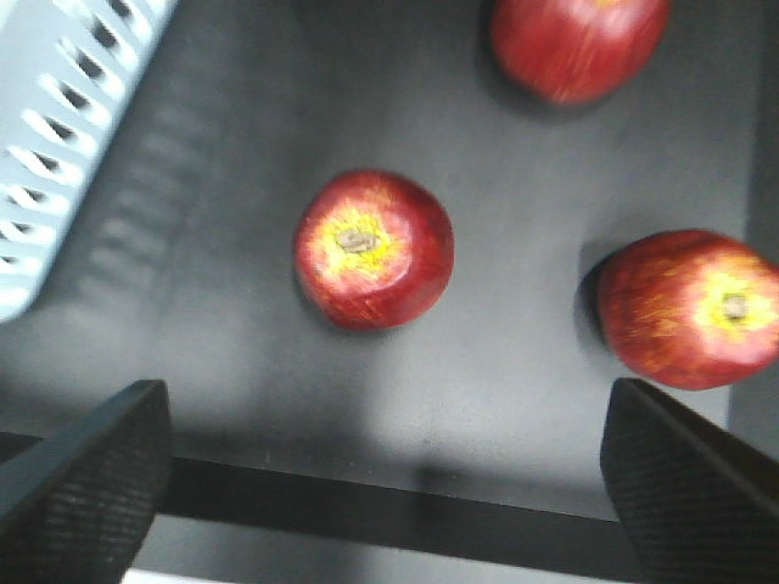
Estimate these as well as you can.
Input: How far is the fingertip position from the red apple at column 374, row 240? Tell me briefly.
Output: It's 5.3 inches.
